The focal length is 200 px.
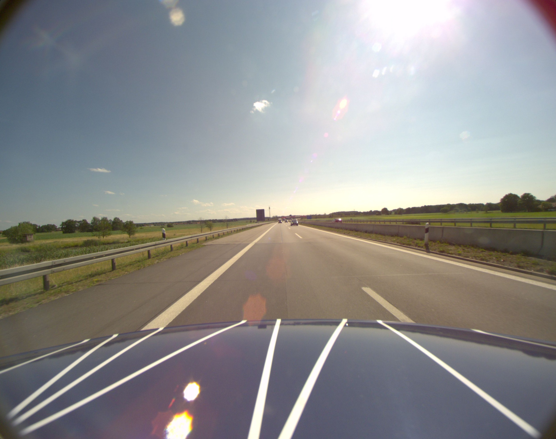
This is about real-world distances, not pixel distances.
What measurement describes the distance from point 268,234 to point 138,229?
263 ft

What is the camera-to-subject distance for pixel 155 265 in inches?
311

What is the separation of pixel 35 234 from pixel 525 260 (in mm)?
96246

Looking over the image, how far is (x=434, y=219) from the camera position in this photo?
88.2 feet

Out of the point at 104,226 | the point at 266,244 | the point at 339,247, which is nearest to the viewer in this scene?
the point at 339,247

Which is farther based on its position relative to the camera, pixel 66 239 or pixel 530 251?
pixel 66 239

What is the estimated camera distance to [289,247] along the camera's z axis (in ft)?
37.5

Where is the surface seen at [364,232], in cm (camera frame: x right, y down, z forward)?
(768, 101, 1761)

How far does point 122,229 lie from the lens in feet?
250

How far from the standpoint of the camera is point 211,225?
6331cm

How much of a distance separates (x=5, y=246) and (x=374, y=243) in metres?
80.4

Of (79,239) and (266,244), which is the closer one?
(266,244)

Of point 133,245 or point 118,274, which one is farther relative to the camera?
point 133,245

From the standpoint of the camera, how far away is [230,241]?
52.8 ft

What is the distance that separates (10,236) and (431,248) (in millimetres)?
121112

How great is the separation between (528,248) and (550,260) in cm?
68

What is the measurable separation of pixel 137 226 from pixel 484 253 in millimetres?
97109

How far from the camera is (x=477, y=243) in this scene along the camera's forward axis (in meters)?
7.68

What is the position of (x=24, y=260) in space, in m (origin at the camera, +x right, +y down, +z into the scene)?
(-26.68, 4.04, 20.49)

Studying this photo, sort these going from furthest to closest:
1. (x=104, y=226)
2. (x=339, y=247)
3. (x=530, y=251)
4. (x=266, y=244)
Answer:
(x=104, y=226)
(x=266, y=244)
(x=339, y=247)
(x=530, y=251)

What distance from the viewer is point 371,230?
16.8 metres

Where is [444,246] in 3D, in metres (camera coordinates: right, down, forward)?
(7.56, 1.13, 8.89)

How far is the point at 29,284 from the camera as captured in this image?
13.9 ft
